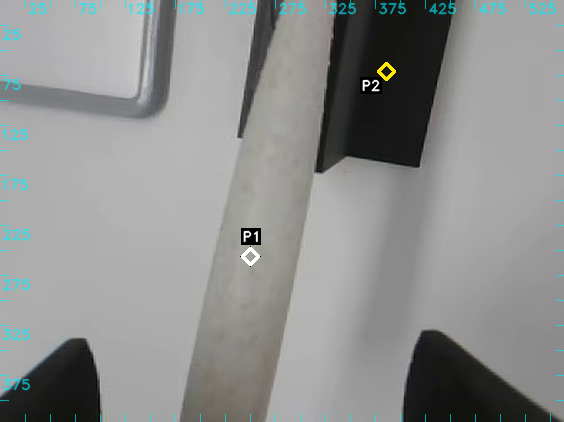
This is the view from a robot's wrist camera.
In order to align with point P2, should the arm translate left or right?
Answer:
Right.
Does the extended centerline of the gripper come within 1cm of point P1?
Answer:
Nope.
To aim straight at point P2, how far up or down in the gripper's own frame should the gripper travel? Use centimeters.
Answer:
Up: 4.1cm.
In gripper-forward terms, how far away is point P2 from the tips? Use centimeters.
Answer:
14.8cm.
